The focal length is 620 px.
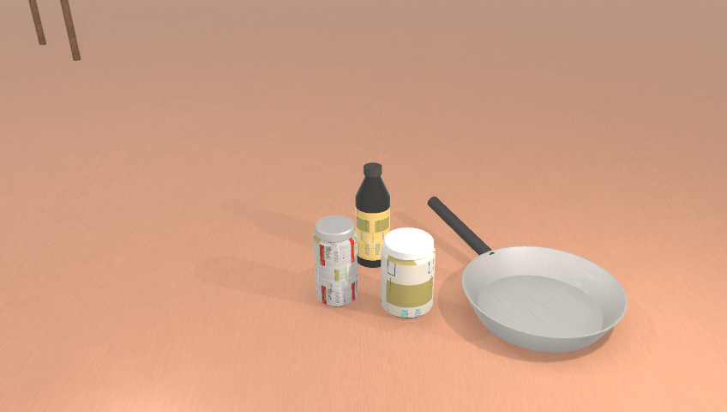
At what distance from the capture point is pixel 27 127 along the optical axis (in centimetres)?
170.1

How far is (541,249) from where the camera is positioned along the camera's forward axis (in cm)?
102.6

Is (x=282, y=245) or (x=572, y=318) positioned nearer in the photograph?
(x=572, y=318)

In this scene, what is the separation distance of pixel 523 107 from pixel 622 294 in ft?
3.322

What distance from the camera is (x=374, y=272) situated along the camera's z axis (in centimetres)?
104.4

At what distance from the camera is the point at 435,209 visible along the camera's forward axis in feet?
3.653

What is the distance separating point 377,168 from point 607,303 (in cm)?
40.9

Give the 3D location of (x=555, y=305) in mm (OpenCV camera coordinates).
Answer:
(298, 153, 952)

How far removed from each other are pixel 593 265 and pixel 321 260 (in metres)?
0.435

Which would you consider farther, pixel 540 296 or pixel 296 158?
pixel 296 158

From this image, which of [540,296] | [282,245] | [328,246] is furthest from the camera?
[282,245]

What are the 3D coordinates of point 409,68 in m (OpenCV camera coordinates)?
(0.167, -0.500, 2.237)

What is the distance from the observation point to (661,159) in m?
1.472

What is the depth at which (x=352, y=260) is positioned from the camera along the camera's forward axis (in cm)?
92.9

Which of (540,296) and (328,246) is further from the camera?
(540,296)

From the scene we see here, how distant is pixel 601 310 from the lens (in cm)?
93.8

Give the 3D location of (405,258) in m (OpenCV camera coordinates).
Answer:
(0.061, 0.075, 0.881)

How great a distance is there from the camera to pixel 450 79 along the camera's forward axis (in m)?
2.102

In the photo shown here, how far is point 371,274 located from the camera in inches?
40.94

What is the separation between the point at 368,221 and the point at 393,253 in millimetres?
143

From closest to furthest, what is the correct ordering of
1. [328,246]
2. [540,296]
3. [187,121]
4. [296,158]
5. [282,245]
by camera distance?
1. [328,246]
2. [540,296]
3. [282,245]
4. [296,158]
5. [187,121]

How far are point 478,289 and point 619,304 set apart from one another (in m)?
0.207

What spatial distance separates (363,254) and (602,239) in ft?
1.482
